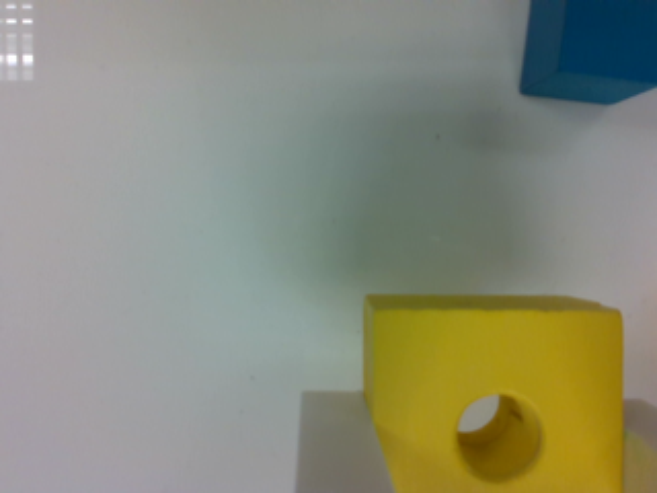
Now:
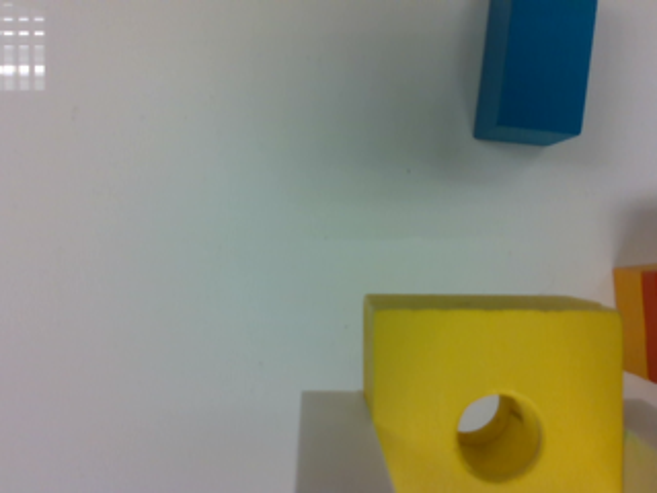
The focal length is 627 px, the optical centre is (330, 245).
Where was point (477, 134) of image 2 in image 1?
[526, 89]
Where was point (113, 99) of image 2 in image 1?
[70, 49]
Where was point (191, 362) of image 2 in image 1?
[170, 377]
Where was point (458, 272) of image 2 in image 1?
[502, 263]
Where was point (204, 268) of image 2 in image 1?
[184, 259]
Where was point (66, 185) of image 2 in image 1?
[12, 157]
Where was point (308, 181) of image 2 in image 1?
[314, 151]
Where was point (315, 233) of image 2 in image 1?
[322, 215]
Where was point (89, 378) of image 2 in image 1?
[42, 398]
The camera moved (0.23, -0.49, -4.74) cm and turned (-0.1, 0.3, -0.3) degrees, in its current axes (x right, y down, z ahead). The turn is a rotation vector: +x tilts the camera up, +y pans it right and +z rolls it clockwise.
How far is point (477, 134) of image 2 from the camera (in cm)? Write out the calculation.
Same point in image 1: (526, 89)
Lens distortion: small
Without the rotation = (526, 89) rotated by (0.1, -0.3, 0.3) degrees = (523, 89)
Shift in x = 523 − 477 = 46 px
Pixels from centre = 523 − 330 = 193 px
Depth = (focal length × move right − pixels from centre × move ahead) / shift = (627 × 0.23 − 193 × (-4.74)) / 46 = (144.21 − (-914.82)) / 46 = 1059.03 / 46 = 23.0 cm
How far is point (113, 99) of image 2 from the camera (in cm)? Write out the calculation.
Same point in image 1: (70, 49)
Lens distortion: small
Without the rotation = (70, 49) rotated by (0.1, -0.3, 0.3) degrees = (67, 46)
Shift in y = 46 − 99 = -53 px
Pixels from centre = 46 − 245 = -199 px
Depth = (focal length × move down − pixels from centre × move ahead) / shift = (627 × (-0.49) − (-199) × (-4.74)) / (-53) = (-307.23 − 943.26) / (-53) = -1250.49 / (-53) = 23.6 cm
